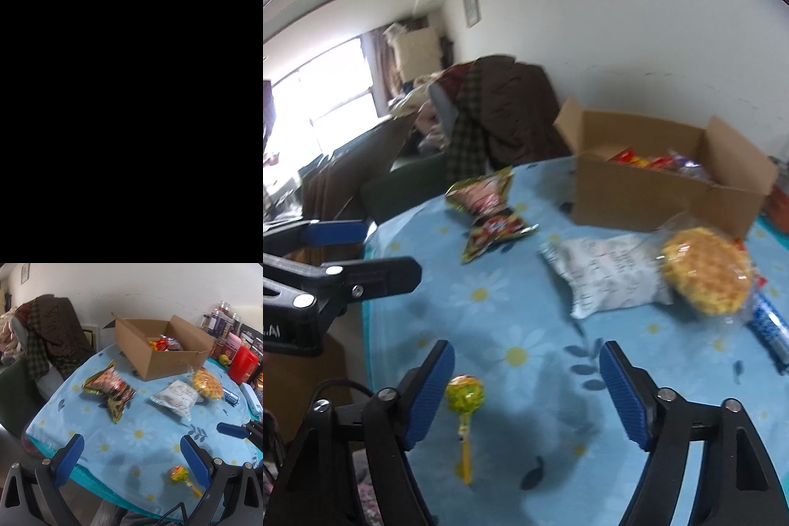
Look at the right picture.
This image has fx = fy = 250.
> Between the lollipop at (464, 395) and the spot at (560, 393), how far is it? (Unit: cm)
6.5 centimeters
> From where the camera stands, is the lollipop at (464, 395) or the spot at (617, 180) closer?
the lollipop at (464, 395)
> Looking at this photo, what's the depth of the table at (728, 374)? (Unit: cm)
13.9 centimeters
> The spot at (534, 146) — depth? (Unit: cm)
82.6 centimeters
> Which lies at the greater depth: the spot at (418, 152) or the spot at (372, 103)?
the spot at (372, 103)
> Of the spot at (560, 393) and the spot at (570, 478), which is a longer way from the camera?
the spot at (560, 393)
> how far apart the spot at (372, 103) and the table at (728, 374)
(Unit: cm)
385.4 centimeters
